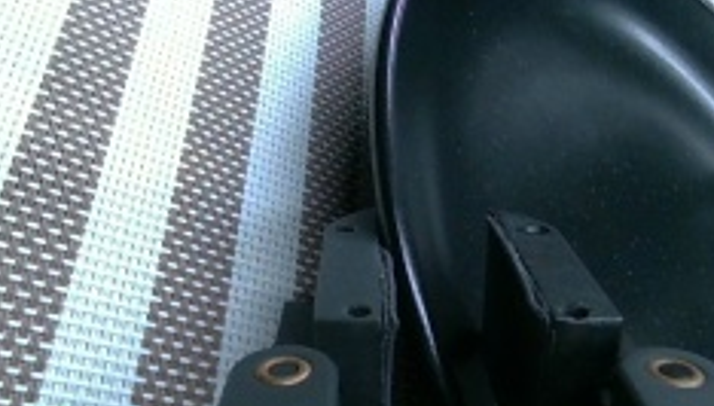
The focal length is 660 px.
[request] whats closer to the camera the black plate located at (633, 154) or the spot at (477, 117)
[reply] The spot at (477, 117)
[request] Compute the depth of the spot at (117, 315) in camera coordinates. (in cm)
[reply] 9.4 cm
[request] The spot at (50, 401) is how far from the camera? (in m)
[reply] 0.085 m
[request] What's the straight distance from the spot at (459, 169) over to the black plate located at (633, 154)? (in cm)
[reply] 7.8 cm
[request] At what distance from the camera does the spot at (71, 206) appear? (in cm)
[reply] 9.8 cm
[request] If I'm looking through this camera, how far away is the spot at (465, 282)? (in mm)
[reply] 117 mm
